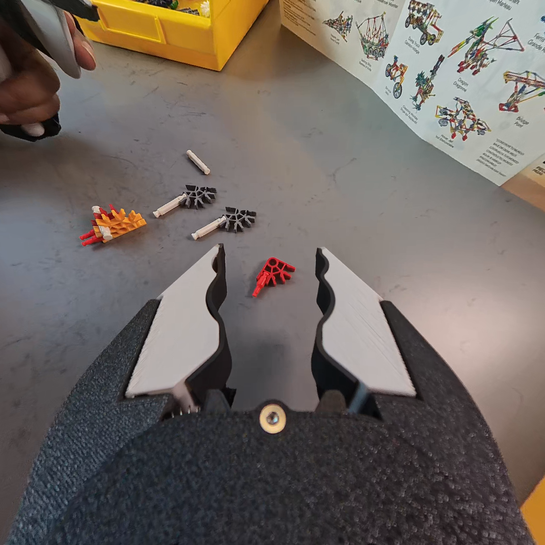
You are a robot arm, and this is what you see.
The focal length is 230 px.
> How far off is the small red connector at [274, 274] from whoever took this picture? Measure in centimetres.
Maybe 18.4 centimetres.
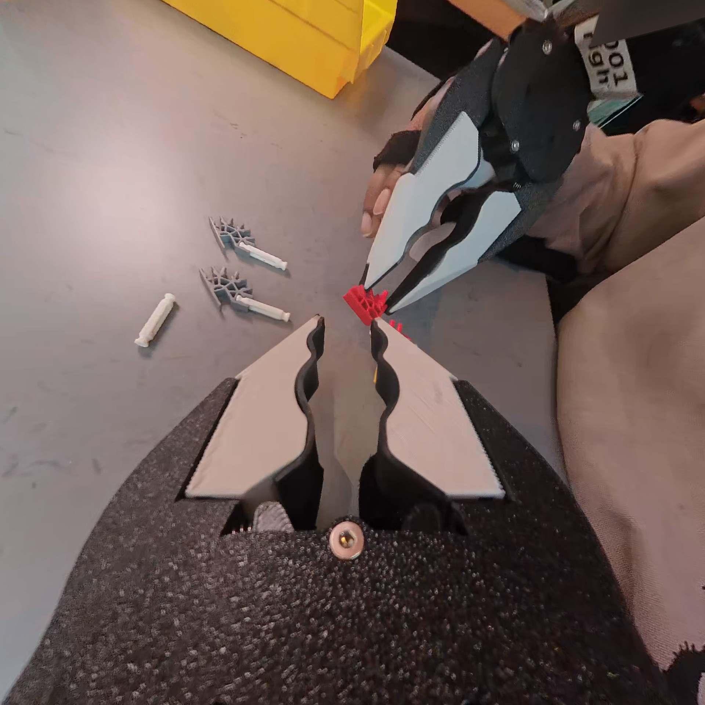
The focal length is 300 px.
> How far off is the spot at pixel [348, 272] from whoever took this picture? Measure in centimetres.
Maybe 23.2 centimetres.
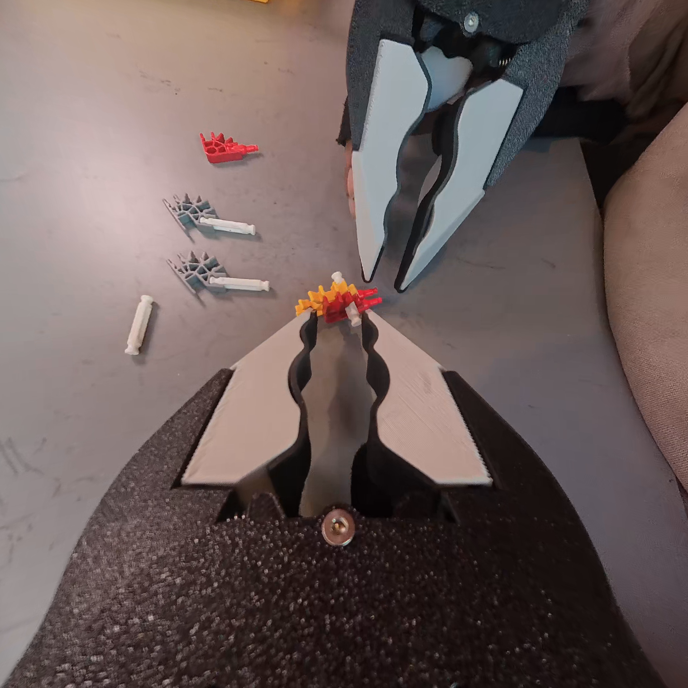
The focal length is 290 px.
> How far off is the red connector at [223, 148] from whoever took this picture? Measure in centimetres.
Maybe 20.5 centimetres.
